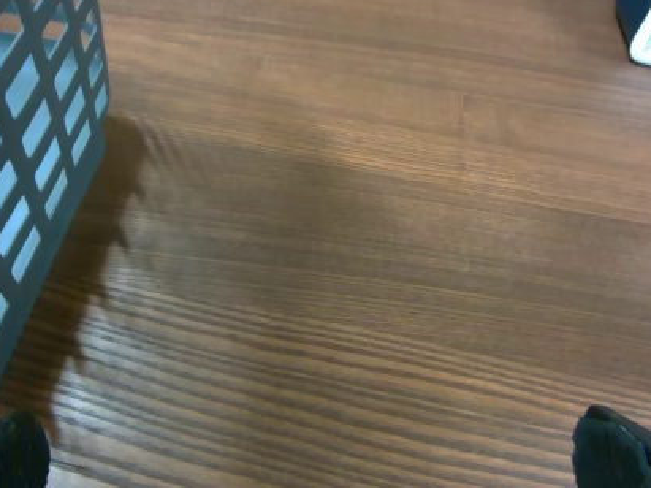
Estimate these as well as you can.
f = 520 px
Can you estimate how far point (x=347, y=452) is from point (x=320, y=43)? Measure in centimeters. I'd say 32.4 cm.
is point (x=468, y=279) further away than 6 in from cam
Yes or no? yes
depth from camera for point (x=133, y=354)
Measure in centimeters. It's roughly 26.4 cm from the lens.
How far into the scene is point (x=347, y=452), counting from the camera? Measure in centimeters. The camera is 25.1 cm from point (x=347, y=452).
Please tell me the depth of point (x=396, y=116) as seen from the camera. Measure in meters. 0.391 m, roughly.
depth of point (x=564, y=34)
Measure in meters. Point (x=564, y=34) sits about 0.481 m away.
